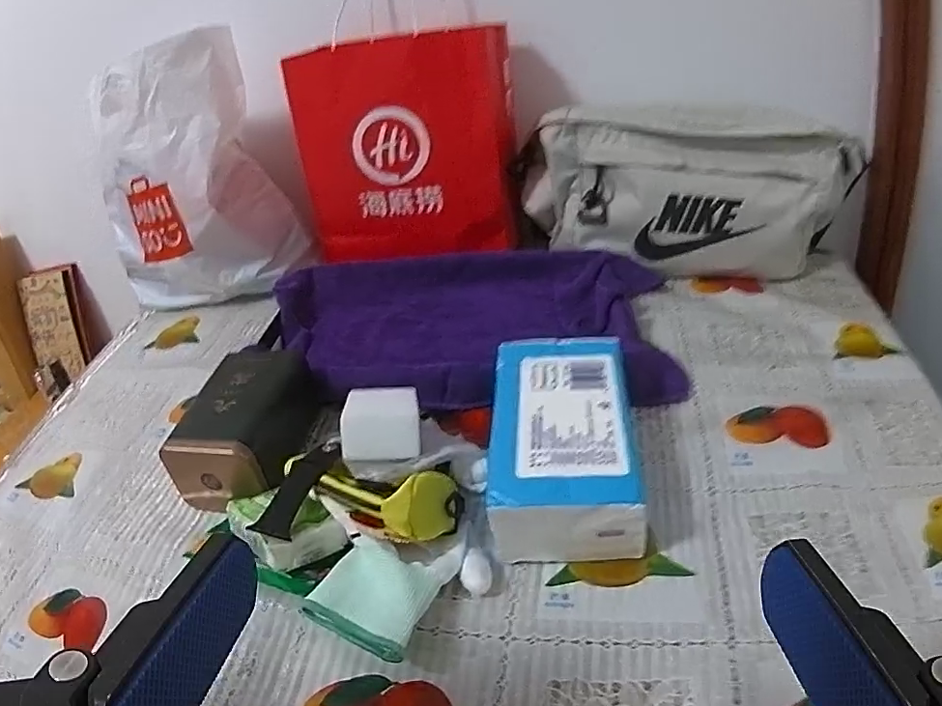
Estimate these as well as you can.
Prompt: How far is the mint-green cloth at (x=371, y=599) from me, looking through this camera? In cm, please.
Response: 30.5

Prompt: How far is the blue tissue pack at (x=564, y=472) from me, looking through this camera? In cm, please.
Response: 33.3

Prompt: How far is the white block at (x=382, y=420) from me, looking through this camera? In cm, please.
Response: 37.1

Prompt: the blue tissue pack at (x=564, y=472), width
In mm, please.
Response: 87

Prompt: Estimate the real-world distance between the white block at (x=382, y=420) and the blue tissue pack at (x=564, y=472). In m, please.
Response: 0.121

